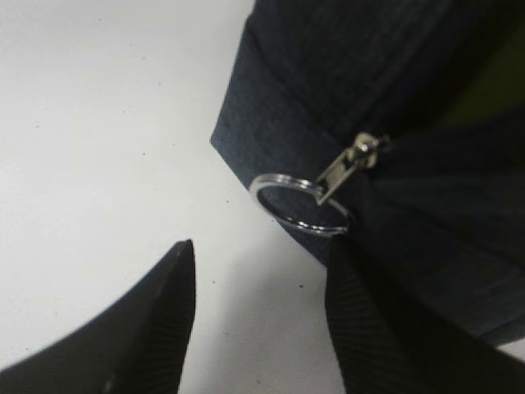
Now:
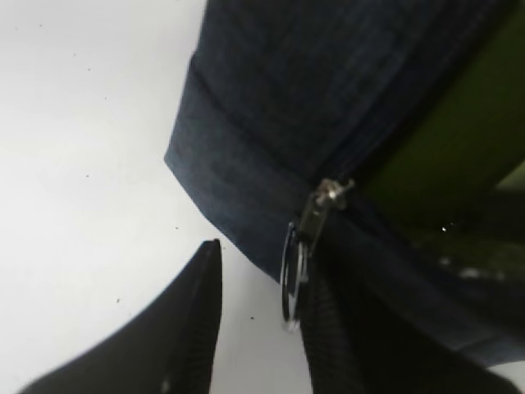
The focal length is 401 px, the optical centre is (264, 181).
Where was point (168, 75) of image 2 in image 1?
[209, 71]
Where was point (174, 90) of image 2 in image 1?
[214, 84]
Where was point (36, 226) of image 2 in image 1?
[92, 207]
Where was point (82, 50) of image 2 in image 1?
[131, 50]
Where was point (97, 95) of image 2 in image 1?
[145, 90]
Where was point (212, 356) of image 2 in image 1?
on the gripper
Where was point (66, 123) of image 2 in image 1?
[118, 115]
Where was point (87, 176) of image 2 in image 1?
[136, 161]
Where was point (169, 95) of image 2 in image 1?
[210, 88]
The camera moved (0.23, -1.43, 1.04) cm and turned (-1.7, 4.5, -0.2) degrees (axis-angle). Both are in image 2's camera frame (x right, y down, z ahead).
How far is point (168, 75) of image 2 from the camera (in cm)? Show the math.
Match in image 1: (209, 71)
Lens distortion: small
Corrected for the turn = (209, 71) rotated by (1.7, -4.5, 0.2) degrees = (176, 56)
Shift in y = 56 − 75 = -19 px
Pixels from centre = 56 − 181 = -125 px
Depth = (focal length × move down − pixels from centre × move ahead) / shift = (401 × (-1.43) − (-125) × 1.04) / (-19) = (-573.43 − (-130)) / (-19) = -443.43 / (-19) = 23.3 cm
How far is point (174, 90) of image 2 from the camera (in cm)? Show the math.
Match in image 1: (214, 84)
Lens distortion: small
Corrected for the turn = (214, 84) rotated by (1.7, -4.5, 0.2) degrees = (181, 70)
Shift in y = 70 − 90 = -20 px
Pixels from centre = 70 − 181 = -111 px
Depth = (focal length × move down − pixels from centre × move ahead) / shift = (401 × (-1.43) − (-111) × 1.04) / (-20) = (-573.43 − (-115.44)) / (-20) = -457.99 / (-20) = 22.9 cm
